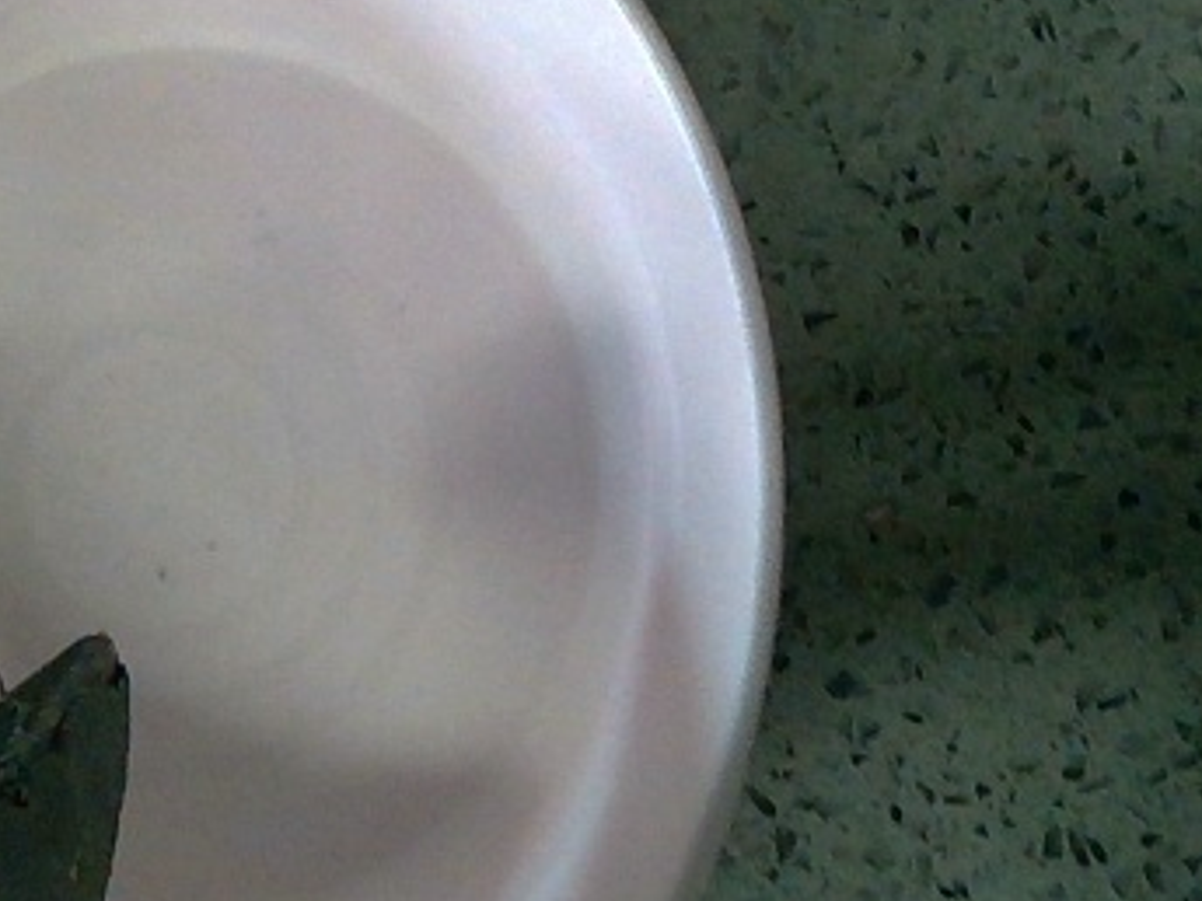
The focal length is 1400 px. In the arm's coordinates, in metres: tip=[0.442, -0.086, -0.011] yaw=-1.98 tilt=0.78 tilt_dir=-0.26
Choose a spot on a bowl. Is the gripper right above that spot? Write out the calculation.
Bowl: at (85, 176)
Where the gripper would land: (697, 677)
Gap right in the picture ≈ -0.058 m
Gap up in the picture ≈ 0.045 m
Picture right, in the arm's axes = (cos(yaw), sin(yaw)) = (cos(-1.98), sin(-1.98)) = (-0.398, -0.917)
Picture up, in the arm's axes = (-sin(yaw), cos(yaw)) = (0.917, -0.398)
Move = gap right × picture right + gap up × picture up = -0.058 × (-0.398, -0.917) + 0.045 × (0.917, -0.398) = (0.064, 0.035) m
Goal = tip + move = (0.442, -0.086) + (0.064, 0.035) = (0.506, -0.051) m
Length of the move = √(0.064² + 0.035²) = 0.073 m
Lined up (within 0.02 m)? 0.073 ≥ 0.02, so no
